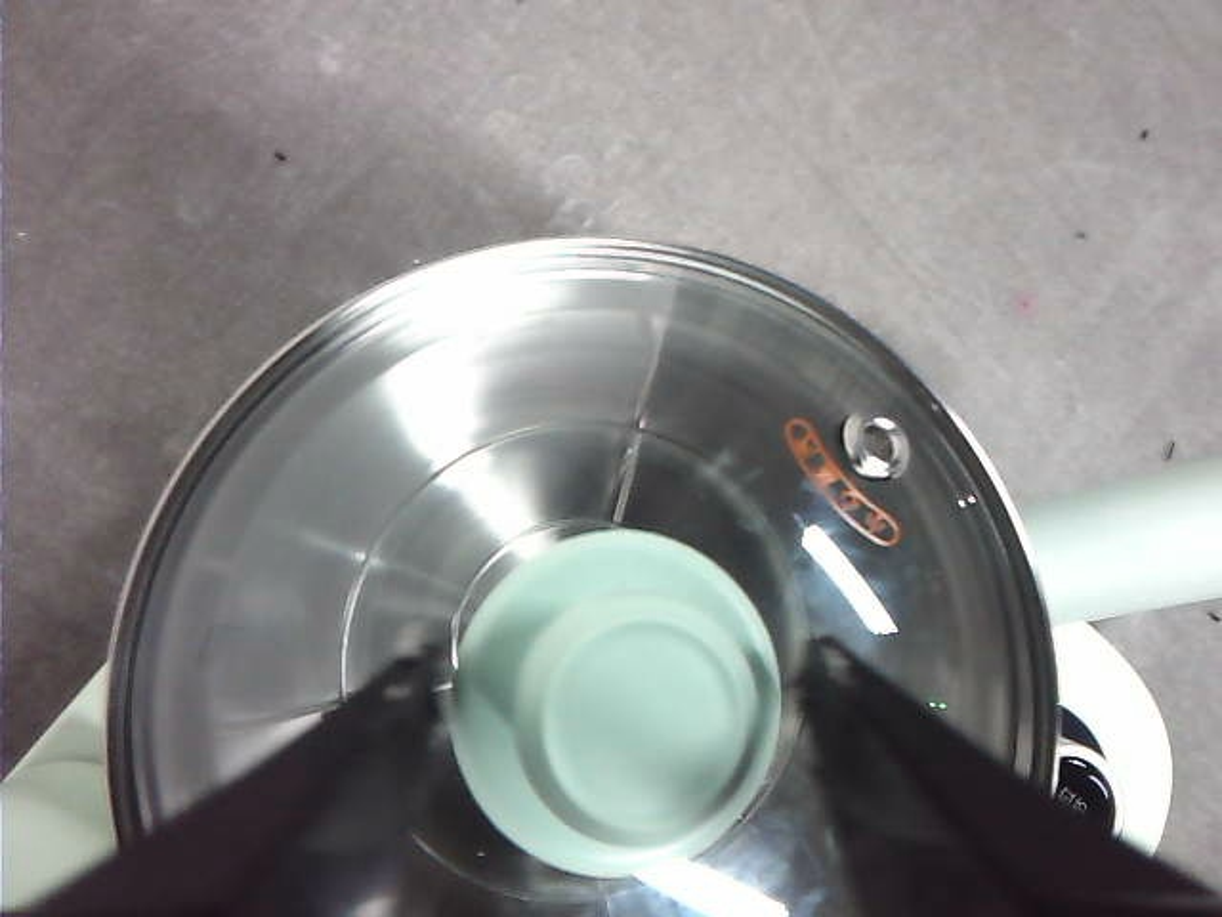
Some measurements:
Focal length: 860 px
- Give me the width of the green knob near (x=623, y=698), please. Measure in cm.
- 4.7 cm
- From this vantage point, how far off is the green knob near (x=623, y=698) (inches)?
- 4.1 in
